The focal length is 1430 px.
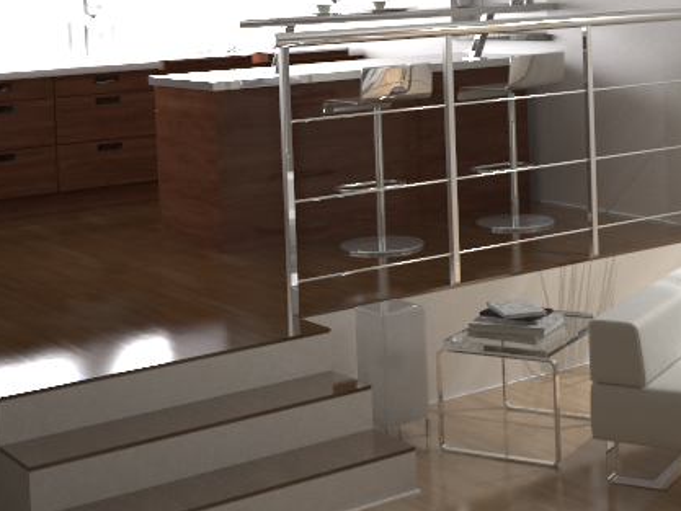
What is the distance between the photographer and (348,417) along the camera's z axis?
16.4ft

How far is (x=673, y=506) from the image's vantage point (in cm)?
462

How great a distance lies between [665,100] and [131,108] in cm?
307

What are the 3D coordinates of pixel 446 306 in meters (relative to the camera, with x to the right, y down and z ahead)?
(0.43, 0.20, 5.79)

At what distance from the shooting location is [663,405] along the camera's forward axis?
453 centimetres

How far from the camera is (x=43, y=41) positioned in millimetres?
8471

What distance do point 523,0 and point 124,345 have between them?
10.8 feet

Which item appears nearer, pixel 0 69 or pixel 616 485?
pixel 616 485

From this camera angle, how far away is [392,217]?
282 inches

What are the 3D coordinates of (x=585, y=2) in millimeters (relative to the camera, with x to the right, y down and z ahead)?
(1246, -1279, 7139)

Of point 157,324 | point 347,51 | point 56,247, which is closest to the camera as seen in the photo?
point 157,324

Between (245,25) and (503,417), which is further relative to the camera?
(245,25)

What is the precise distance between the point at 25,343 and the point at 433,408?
1.58m

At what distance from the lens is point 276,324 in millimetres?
5310

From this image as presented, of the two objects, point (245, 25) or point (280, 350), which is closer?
point (280, 350)

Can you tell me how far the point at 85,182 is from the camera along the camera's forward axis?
808cm

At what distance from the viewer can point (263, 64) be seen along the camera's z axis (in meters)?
8.57

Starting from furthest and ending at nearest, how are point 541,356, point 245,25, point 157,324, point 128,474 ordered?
point 245,25, point 157,324, point 541,356, point 128,474

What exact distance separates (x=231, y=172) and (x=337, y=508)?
2.30 m

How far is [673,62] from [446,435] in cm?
233

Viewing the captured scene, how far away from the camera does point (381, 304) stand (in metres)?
5.41

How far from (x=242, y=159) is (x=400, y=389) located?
1.75 m

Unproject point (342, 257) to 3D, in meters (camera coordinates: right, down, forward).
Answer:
(0.01, 0.00, 6.46)
